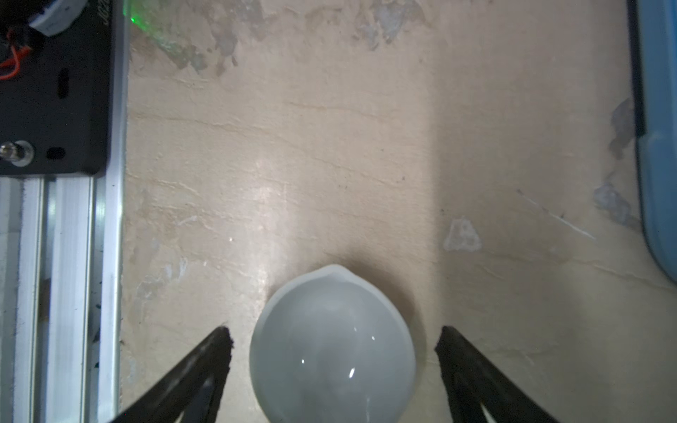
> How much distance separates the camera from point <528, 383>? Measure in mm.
109 mm
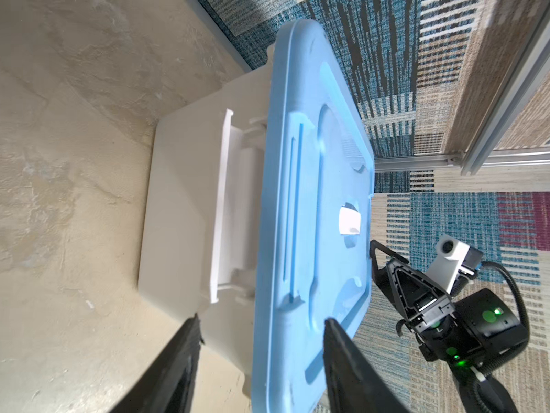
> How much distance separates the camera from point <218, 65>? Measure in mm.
325 mm
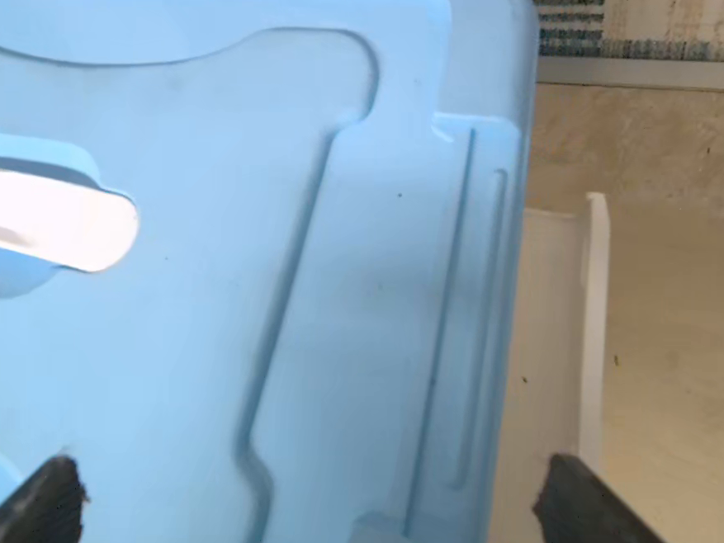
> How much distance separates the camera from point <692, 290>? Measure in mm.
302 mm
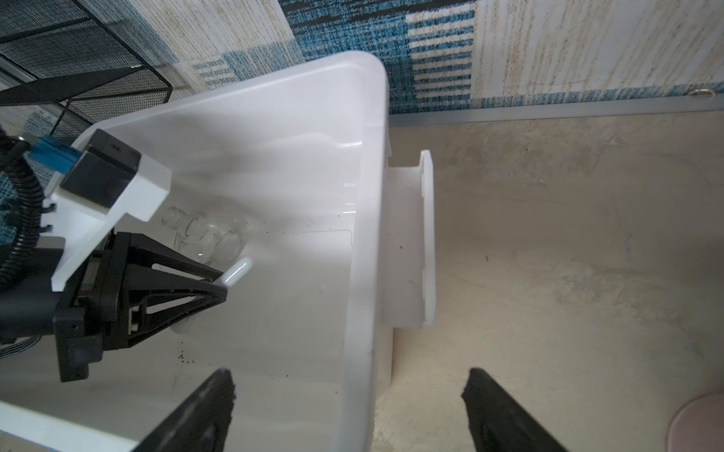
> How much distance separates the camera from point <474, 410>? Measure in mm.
91 mm
